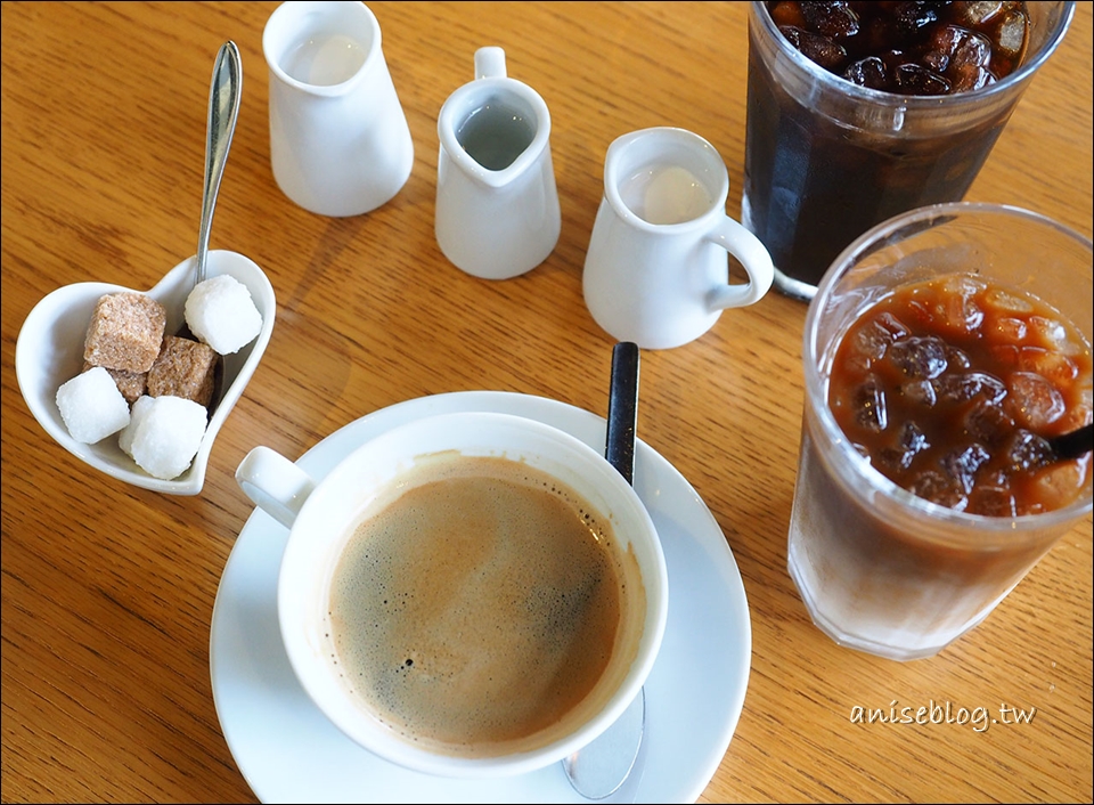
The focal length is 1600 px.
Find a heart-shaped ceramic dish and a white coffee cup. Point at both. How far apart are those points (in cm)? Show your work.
Heart-shaped ceramic dish: pixel (65, 360), depth ≈ 47.0 cm
White coffee cup: pixel (369, 492), depth ≈ 44.2 cm
Gap in the image plane ≈ 10.0 cm
Depth gap = 47.0 − 44.2 = 2.8 cm
Distance = √(gap in the image plane² + depth gap²) = √(10.0² + 2.8²) = 10.4 cm
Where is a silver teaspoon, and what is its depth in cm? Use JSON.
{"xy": [630, 724], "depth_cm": 42.7}
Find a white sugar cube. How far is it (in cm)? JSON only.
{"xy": [165, 434], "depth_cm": 45.0}
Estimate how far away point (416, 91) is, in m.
0.53
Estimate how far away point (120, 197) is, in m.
0.52
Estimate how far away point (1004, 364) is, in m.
0.41
